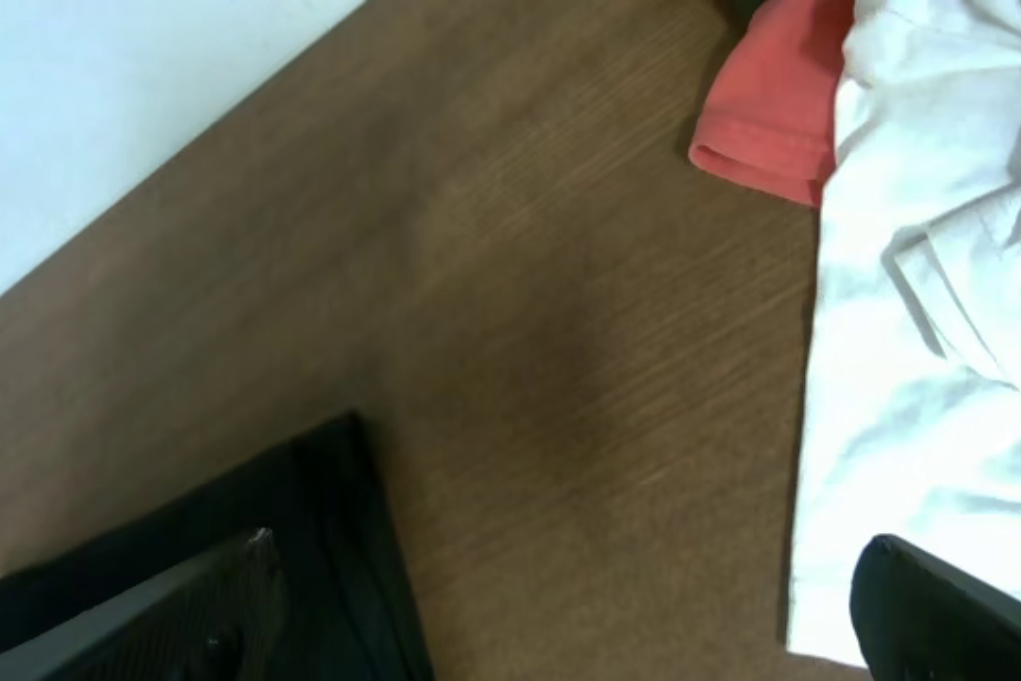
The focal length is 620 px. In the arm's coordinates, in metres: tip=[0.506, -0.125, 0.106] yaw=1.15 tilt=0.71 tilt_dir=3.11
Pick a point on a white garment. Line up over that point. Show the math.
White garment: at (991, 407)
Where the gripper would land: (676, 517)
Error right in the picture ~ 0.090 m
Error up in the picture ~ 0.033 m
Picture right, in the arm's axes = (cos(yaw), sin(yaw)) = (cos(1.15), sin(1.15)) = (0.408, 0.913)
Picture up, in the arm's axes = (-sin(yaw), cos(yaw)) = (-0.913, 0.408)
Move = error right * picture right + error up * picture up = 0.090 * (0.408, 0.913) + 0.033 * (-0.913, 0.408) = (0.007, 0.096) m
New position = tip + move = (0.506, -0.125) + (0.007, 0.096) = (0.513, -0.029) m
Distance to move = sqrt(0.007**2 + 0.096**2) = 0.096 m
Lined up before the move (within 0.02 m)? 0.096 >= 0.02, so no
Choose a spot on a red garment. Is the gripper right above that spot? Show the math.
Red garment: at (764, 133)
Where the gripper would land: (676, 517)
Error right in the picture ~ 0.035 m
Error up in the picture ~ 0.124 m
Picture right, in the arm's axes = (cos(yaw), sin(yaw)) = (cos(1.15), sin(1.15)) = (0.408, 0.913)
Picture up, in the arm's axes = (-sin(yaw), cos(yaw)) = (-0.913, 0.408)
Move = error right * picture right + error up * picture up = 0.035 * (0.408, 0.913) + 0.124 * (-0.913, 0.408) = (-0.099, 0.083) m
New position = tip + move = (0.506, -0.125) + (-0.099, 0.083) = (0.407, -0.042) m
Distance to move = sqrt((-0.099)**2 + 0.083**2) = 0.129 m
Lined up (within 0.02 m)? 0.129 >= 0.02, so no
